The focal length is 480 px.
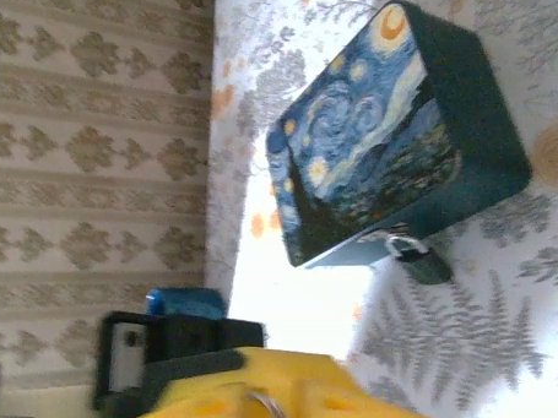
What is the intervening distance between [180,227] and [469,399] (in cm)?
53.7

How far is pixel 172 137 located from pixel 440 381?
1.849ft

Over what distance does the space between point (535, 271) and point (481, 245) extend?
4.0 cm

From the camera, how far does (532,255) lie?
0.966 ft

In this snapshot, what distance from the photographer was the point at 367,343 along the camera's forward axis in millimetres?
410

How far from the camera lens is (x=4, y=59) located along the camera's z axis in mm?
643

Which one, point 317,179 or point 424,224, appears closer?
point 424,224

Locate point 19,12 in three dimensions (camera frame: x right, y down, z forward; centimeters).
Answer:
(-36.0, -27.2, 65.5)

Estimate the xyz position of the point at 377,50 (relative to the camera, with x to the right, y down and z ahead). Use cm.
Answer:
(6.3, -10.2, 31.2)

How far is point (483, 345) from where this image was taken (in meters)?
0.32

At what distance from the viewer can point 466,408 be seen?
0.33 meters

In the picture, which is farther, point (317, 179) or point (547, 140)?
point (317, 179)

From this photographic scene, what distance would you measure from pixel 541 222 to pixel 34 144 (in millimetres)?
628

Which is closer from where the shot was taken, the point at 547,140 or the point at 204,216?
the point at 547,140

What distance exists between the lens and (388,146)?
0.30 metres

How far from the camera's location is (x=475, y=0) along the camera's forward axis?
0.34 metres

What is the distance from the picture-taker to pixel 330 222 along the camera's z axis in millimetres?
343

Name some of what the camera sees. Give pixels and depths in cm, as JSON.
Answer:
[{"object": "padlock", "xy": [420, 260], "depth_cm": 33.1}]
